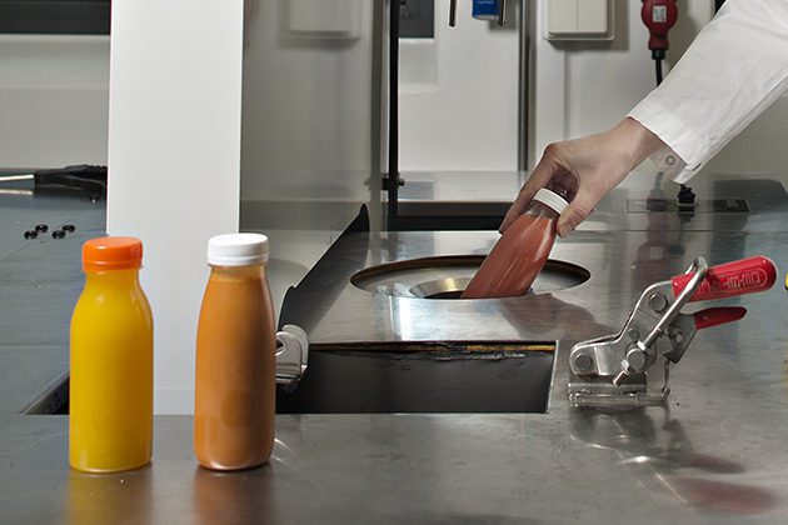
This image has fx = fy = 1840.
From the camera's point of view, is the orange cap at (x=111, y=254) or the metal toggle clamp farther away?
Answer: The metal toggle clamp
Depth of the yellow juice bottle at (x=111, y=363) from the viewer, in meters? No need to be exact.
Answer: 1.2 m
what depth is the pink bottle at (x=519, y=250) at
(Unit: meters) No need to be exact.
Answer: 1.9 m
The spot at (x=596, y=159) or the white cap at (x=238, y=249): which one is farther away from the camera?
Answer: The spot at (x=596, y=159)
Taking 1.7 m as the threshold, is the plastic bottle at (x=237, y=356) beyond it from the camera? Answer yes or no.
Answer: No
The spot at (x=489, y=378) is how far from the camera, in meters? No need to be exact.
Answer: 1.7 m
